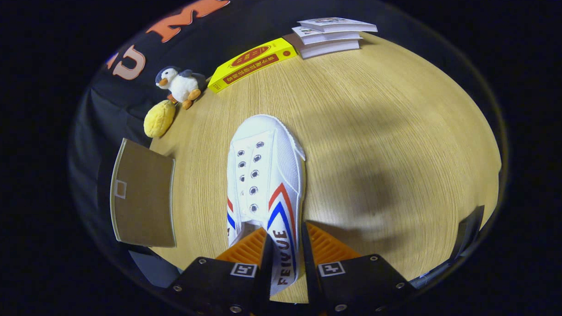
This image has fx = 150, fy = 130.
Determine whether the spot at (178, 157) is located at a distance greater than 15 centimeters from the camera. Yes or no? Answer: yes
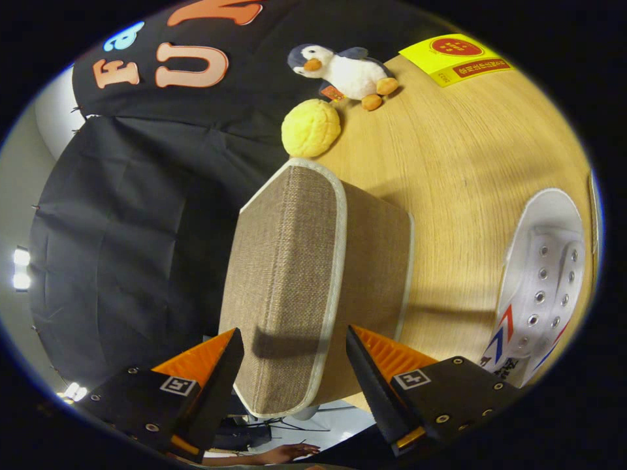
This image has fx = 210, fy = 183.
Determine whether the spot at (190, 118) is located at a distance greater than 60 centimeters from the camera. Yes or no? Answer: yes
